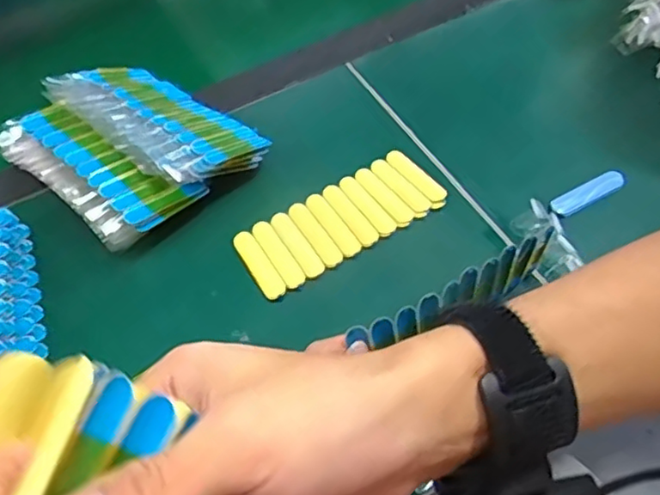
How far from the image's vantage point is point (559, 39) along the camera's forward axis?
59.9 centimetres

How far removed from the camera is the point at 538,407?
0.207 metres

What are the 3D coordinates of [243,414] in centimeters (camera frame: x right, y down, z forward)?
(-2.4, 4.6, 17.2)

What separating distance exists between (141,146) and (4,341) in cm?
16.0

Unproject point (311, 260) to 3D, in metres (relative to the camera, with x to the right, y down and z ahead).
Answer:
(-0.013, 0.009, 0.444)

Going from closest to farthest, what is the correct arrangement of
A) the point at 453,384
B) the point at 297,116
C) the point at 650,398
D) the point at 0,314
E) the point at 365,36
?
the point at 453,384 → the point at 650,398 → the point at 0,314 → the point at 297,116 → the point at 365,36

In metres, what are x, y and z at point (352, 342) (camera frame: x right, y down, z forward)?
(0.013, 0.053, 0.351)

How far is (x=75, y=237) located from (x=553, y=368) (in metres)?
0.383

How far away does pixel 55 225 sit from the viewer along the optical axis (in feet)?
1.590

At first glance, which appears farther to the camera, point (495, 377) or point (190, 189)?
point (190, 189)

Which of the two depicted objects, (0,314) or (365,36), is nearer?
(0,314)

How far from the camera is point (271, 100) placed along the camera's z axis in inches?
21.24

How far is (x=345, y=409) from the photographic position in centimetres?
18.3

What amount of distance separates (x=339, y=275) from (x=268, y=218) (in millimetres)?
74

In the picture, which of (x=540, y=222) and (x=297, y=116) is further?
(x=297, y=116)

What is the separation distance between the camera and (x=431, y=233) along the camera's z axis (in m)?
0.453

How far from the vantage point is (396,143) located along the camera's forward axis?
1.658 ft

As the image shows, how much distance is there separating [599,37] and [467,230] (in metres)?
0.278

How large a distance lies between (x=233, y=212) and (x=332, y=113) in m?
0.137

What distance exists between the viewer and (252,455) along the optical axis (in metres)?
0.169

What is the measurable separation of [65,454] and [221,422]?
3.9 cm

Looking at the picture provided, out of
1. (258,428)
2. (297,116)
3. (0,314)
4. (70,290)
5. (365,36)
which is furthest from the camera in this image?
(365,36)

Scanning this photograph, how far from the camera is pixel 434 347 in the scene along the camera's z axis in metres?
0.209
